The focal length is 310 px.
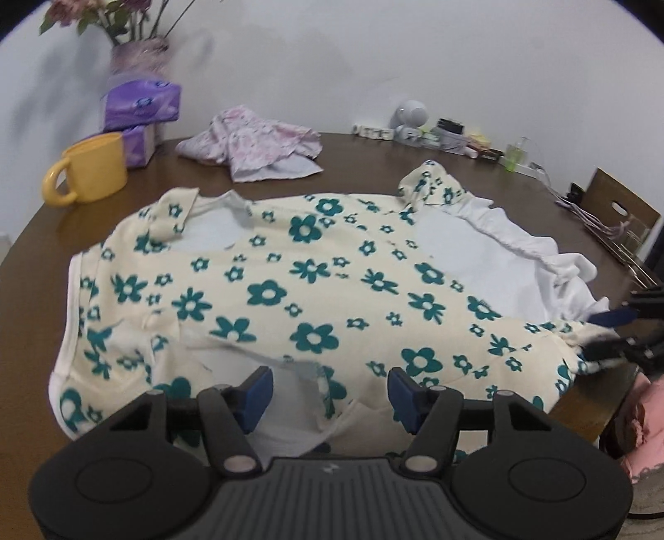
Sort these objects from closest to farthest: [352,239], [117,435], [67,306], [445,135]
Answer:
[117,435] < [67,306] < [352,239] < [445,135]

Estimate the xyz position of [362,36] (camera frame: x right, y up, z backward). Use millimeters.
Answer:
(78, 665, -561)

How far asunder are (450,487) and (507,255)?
35.1cm

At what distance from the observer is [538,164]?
900 mm

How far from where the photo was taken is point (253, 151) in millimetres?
404

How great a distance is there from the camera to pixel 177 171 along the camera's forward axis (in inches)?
15.84

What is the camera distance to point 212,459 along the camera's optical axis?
6.1 cm

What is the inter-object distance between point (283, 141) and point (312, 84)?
332mm

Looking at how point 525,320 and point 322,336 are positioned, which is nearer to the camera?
point 322,336

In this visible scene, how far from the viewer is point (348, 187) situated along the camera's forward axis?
0.412m

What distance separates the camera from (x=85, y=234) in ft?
0.847

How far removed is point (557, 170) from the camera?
0.988m

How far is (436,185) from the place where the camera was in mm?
415

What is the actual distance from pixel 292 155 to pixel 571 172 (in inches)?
53.77

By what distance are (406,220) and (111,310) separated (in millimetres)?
314

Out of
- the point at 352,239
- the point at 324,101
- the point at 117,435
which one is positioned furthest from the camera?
the point at 324,101

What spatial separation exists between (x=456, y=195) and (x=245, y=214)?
307 mm

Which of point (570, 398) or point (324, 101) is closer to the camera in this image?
point (570, 398)

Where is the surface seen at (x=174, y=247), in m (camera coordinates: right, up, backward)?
(-0.139, 0.048, -0.245)

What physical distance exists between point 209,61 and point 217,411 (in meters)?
0.742

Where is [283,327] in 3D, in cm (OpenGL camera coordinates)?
(-3.1, -1.7, -19.7)

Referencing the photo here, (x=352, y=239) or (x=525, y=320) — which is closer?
(x=525, y=320)

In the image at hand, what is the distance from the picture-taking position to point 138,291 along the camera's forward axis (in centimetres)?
20.0
